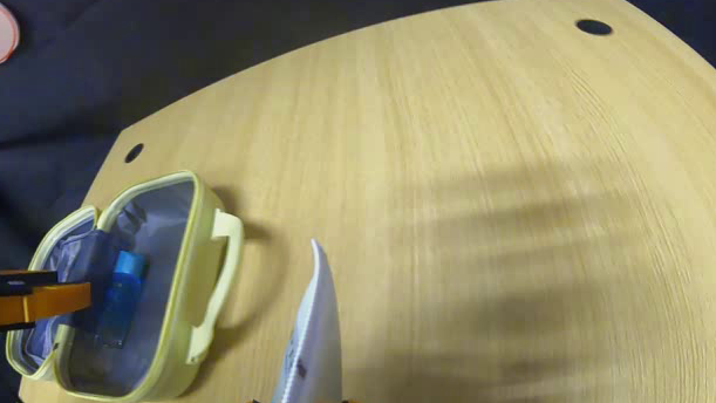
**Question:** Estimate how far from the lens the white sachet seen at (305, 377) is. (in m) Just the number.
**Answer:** 0.099

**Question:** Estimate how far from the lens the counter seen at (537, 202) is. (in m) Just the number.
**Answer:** 0.305

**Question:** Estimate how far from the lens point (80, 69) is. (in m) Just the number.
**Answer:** 0.519

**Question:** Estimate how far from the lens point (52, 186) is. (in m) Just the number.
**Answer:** 0.652

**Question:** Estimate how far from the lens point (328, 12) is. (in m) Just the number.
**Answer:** 0.517

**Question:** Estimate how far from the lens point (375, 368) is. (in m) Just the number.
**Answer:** 0.269

